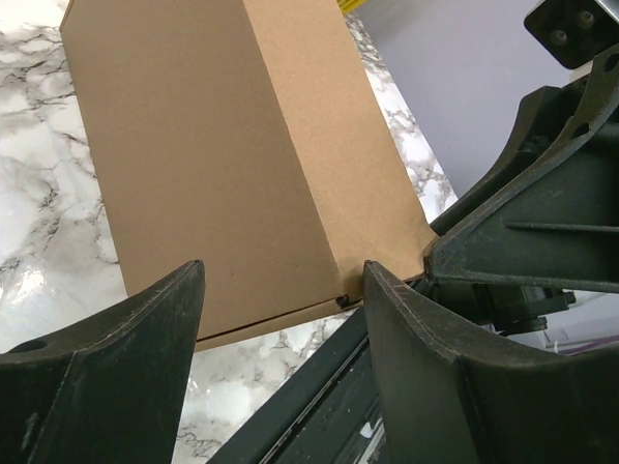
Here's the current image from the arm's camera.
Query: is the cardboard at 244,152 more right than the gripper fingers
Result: no
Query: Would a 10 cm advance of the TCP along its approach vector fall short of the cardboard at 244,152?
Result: no
